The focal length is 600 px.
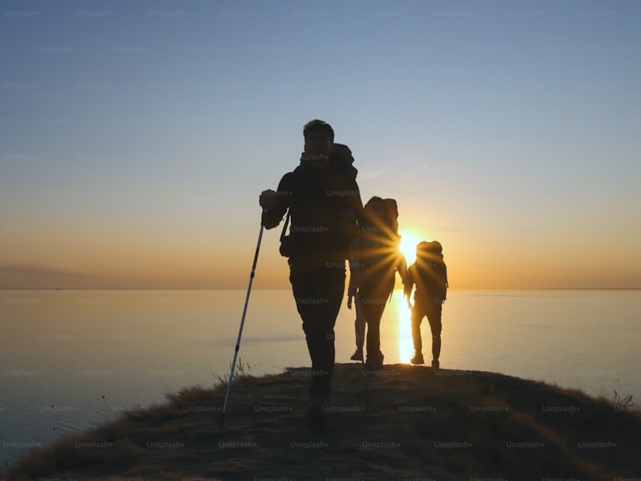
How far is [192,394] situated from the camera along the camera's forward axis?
33.7 ft

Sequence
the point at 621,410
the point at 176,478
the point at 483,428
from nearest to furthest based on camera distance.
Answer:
the point at 176,478
the point at 483,428
the point at 621,410

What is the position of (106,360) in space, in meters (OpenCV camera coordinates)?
(-13.09, 7.37, 37.32)

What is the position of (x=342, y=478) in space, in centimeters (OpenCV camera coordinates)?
(21, 217, 550)

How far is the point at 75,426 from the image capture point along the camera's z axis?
19915 millimetres

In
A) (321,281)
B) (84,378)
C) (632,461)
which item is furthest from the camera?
(84,378)

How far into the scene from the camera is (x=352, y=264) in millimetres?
7998

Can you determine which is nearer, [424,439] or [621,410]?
[424,439]

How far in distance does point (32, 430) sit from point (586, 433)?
1669 cm

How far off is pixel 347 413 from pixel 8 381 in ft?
89.6

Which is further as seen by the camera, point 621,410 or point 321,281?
point 621,410

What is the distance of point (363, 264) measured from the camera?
34.7 feet

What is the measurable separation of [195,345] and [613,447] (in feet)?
131

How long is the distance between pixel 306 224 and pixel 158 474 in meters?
3.02

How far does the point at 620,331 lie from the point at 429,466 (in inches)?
2726

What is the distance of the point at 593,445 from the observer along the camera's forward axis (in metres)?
10.5

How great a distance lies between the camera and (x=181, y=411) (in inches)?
352

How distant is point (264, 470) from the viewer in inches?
223

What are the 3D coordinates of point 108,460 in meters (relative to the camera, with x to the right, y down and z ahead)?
(-2.28, 2.36, 6.54)

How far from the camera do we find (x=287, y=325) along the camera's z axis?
75573 mm

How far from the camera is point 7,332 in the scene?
198ft

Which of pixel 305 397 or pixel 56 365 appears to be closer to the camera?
pixel 305 397

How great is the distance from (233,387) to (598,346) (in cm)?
4736
